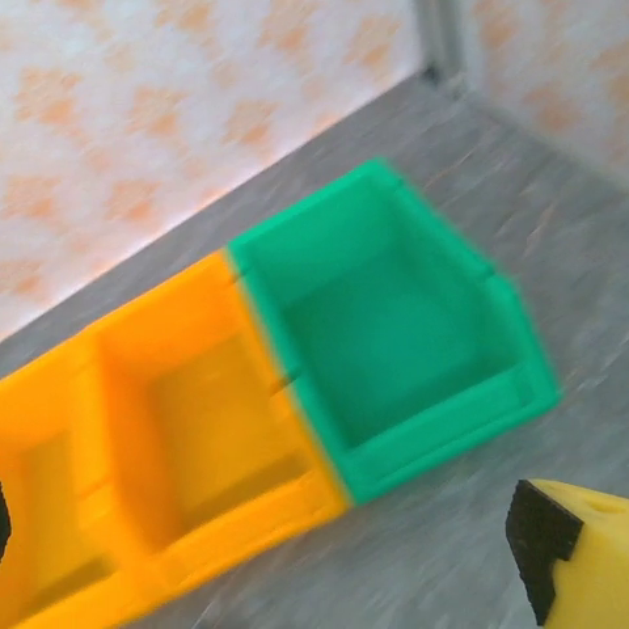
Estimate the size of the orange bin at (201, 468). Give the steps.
True size ~ 18.3 cm
Edges: (113, 312), (239, 561)
Size in the image = sqrt((239 - 113)**2 + (561 - 312)**2) = 279 px
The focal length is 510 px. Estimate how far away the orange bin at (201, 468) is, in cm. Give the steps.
Depth = focal length * true size / size in the image = 510 * 18.3 / 279 = 33.5 cm
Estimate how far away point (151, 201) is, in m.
0.525
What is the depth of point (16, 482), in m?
0.392
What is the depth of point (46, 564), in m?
0.358
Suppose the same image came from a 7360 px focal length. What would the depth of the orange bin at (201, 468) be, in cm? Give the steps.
Depth = focal length * true size / size in the image = 7360 * 18.3 / 279 = 482.8 cm
